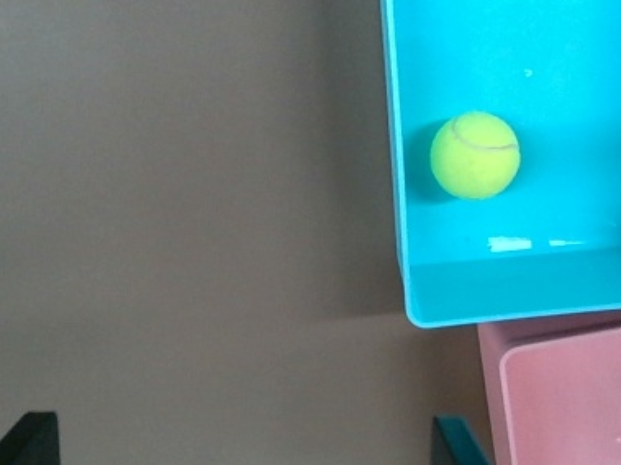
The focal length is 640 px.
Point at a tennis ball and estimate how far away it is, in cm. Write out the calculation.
Location: (475, 158)
Edge pixels: (431, 155), (518, 155)
Size in the image = 518 - 431 = 87 px
Real size ≈ 6.2 cm
Distance from the camera = focal length × real size / size in the image = 640 × 6.2 / 87 = 45.6 cm
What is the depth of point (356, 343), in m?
0.545
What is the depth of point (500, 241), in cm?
53.0
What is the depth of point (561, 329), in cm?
45.1
